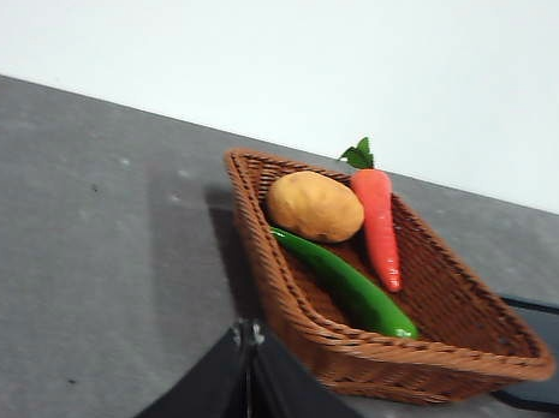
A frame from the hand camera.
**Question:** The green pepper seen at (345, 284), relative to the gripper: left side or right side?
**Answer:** Right.

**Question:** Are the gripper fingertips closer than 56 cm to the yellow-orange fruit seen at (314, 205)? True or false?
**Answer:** True

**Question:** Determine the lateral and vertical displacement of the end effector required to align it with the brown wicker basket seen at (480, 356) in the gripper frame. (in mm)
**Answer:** Move the gripper 139 mm to the right and 115 mm down.

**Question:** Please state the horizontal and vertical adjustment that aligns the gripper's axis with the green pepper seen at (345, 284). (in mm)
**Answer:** In the end effector's frame, pointing the fingers straight at the green pepper seen at (345, 284) calls for a shift of 74 mm to the right and 113 mm down.

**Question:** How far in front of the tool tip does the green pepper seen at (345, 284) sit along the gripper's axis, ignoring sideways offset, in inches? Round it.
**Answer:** 10 in.

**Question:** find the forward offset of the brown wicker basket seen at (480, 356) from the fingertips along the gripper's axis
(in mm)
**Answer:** About 166 mm, forward only.

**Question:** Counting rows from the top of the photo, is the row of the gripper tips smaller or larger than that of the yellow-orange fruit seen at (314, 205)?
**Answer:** The row number is larger for the gripper tips.

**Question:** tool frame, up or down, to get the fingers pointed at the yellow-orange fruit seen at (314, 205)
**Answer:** It's down in the gripper's frame.

